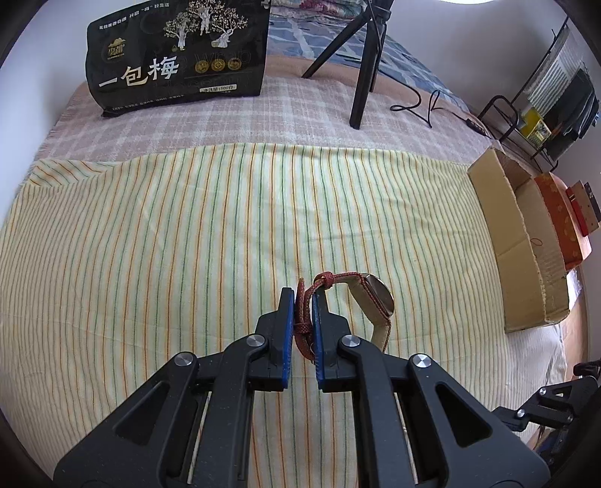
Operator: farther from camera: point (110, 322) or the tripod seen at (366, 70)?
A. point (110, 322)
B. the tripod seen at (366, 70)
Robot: B.
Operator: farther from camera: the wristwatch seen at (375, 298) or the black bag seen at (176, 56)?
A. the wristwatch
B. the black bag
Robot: B.
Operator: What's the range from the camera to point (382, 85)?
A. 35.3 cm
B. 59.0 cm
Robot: A.
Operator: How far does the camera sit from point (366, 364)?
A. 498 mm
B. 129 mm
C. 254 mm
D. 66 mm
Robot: D.
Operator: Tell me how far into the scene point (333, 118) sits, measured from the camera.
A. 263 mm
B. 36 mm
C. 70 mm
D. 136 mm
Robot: A.
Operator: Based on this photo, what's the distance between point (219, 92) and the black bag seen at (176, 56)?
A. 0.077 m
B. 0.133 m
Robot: A.
